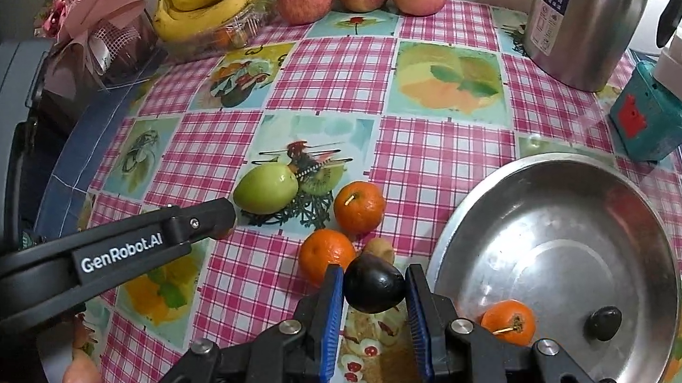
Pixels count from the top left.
By true physical size, the smaller of the dark fruit seen at column 373, row 283 and the green fruit seen at column 269, row 186 is the dark fruit.
To place the green fruit seen at column 269, row 186 at the bowl seen at column 556, row 233, the robot would have to move it horizontally to the right in the image.
the bowl seen at column 556, row 233 is the destination; in depth from the camera, the dark fruit seen at column 373, row 283 goes farther
In terms of distance from the viewer, the green fruit seen at column 269, row 186 is, compared with the dark fruit seen at column 373, row 283, farther.
Since the dark fruit seen at column 373, row 283 won't move, the bowl seen at column 556, row 233 must go to the left in the image to meet it.
